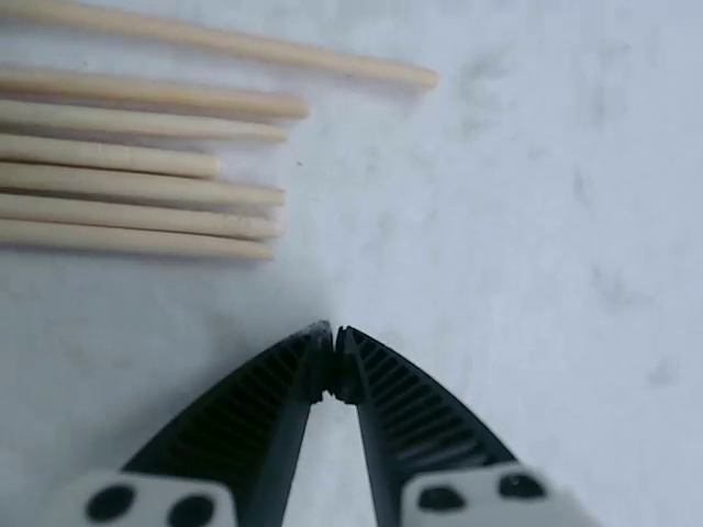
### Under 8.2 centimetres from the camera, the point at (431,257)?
No

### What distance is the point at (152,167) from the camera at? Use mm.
Around 127 millimetres

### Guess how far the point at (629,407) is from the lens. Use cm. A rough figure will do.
Around 17 centimetres

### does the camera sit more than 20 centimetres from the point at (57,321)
No

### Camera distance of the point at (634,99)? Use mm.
Around 178 millimetres

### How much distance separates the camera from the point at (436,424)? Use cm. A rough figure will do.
Around 10 centimetres

